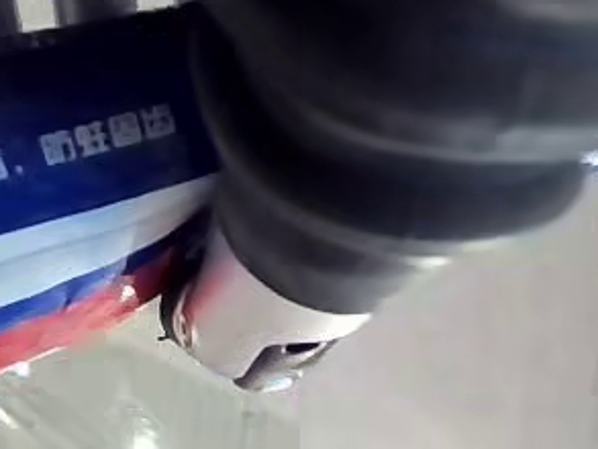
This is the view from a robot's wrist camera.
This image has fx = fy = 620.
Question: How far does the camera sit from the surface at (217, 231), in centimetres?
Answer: ~7.5 centimetres

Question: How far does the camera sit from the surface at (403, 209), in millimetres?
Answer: ~67 millimetres

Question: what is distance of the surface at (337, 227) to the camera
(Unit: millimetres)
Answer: ~65 millimetres

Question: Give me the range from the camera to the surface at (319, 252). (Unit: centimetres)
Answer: ~6.9 centimetres

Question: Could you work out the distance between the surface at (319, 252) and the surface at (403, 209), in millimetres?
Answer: ~10 millimetres

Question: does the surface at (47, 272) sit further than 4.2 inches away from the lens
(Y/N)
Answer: N

